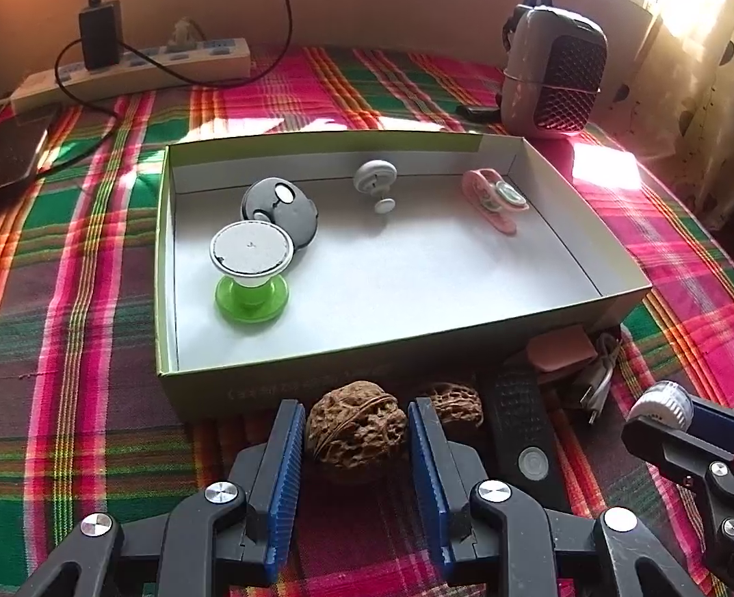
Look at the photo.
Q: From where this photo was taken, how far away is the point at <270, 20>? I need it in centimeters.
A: 42.6 centimeters.
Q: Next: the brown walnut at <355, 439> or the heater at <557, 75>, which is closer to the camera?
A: The brown walnut.
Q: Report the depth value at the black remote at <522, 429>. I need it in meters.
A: 0.144 meters.
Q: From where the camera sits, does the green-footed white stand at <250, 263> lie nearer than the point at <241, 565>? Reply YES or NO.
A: NO.
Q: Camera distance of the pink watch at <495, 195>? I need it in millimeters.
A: 246 millimeters.
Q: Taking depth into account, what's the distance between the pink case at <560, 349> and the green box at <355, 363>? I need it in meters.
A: 0.093 meters.
